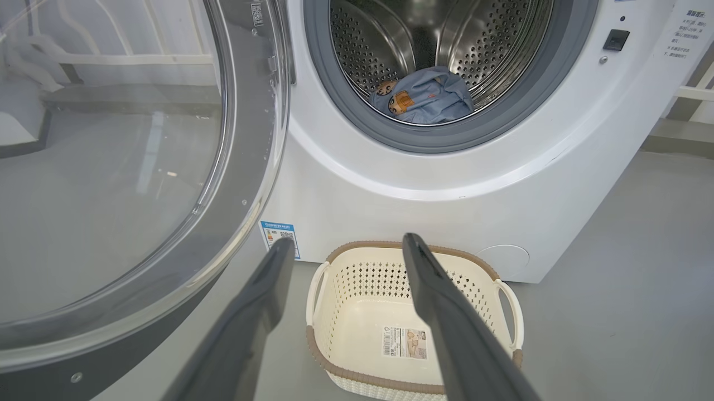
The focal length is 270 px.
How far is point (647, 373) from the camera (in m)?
0.419
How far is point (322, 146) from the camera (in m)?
0.406
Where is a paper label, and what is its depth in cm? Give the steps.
Location: (403, 340)
Endpoints: (382, 341), (426, 344)
Size in the image = sqrt((426 - 382)**2 + (344 - 341)**2) = 44 px
Actual size ~ 7.6 cm
Distance from the camera = focal length * actual size / size in the image = 270 * 7.6 / 44 = 46.6 cm
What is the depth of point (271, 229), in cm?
53.2
